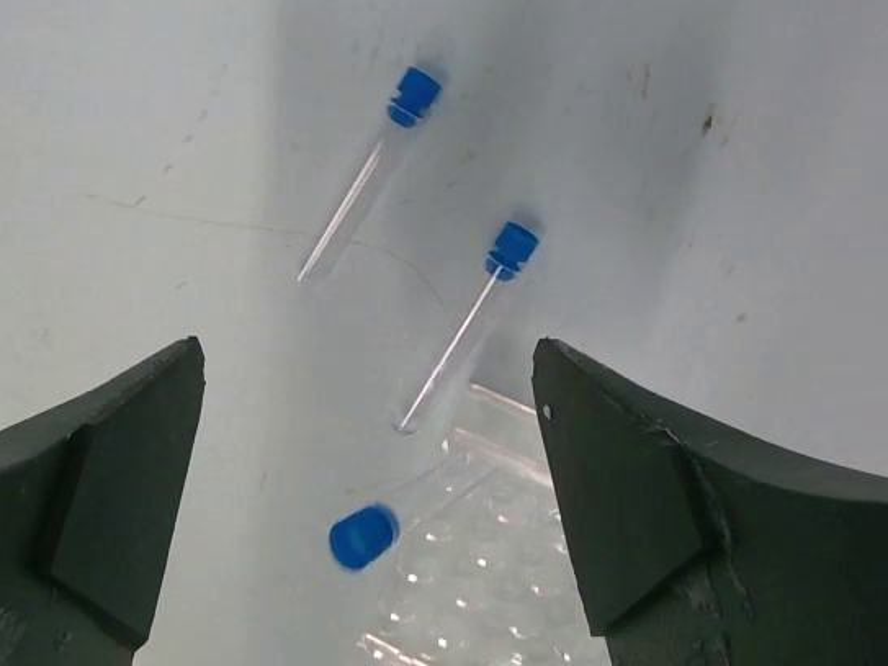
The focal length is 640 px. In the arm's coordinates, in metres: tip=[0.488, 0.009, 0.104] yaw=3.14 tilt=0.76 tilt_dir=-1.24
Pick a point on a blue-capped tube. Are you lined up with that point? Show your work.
Blue-capped tube: pixel (470, 323)
Going straight down, the gripper lands at: (436, 286)
Gap right in the image ≈ 0.012 m
Gap up in the image ≈ -0.013 m
Image right, in the arm's axes = (cos(yaw), sin(yaw)) = (cos(3.14), sin(3.14)) = (-1.000, 0.002)
Image up, in the arm's axes = (-sin(yaw), cos(yaw)) = (-0.002, -1.000)
Move = gap right · image right + gap up · image up = 0.012 · (-1.000, 0.002) + (-0.013) · (-0.002, -1.000) = (-0.012, 0.013) m
Target = tip + move = (0.488, 0.009) + (-0.012, 0.013) = (0.476, 0.022) m
Length of the move = √((-0.012)² + 0.013²) = 0.018 m
Lined up (within 0.02 m)? 0.018 < 0.02, so yes
